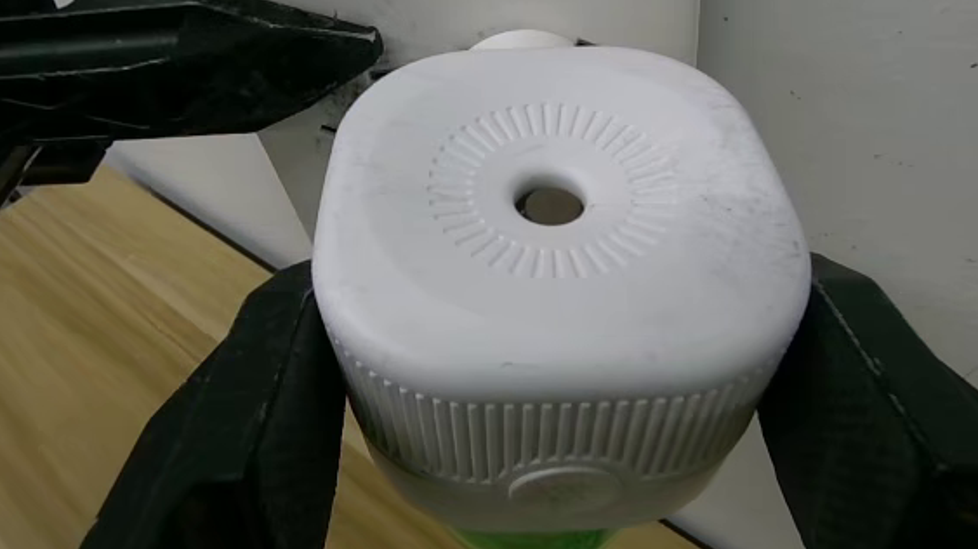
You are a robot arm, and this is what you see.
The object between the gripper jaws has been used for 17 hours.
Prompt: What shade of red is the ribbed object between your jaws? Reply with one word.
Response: White

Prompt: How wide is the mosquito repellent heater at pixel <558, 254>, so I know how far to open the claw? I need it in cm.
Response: 5.4 cm.

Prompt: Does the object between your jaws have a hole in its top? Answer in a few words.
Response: Yes, in the middle.

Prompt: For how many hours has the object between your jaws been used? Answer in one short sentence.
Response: It has been used for 17 hours.

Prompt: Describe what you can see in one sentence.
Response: Black gripper jaws are around a rounded white plastic object with a hole in its top and something green beneath it, with a wood-grain surface and pale panels behind.

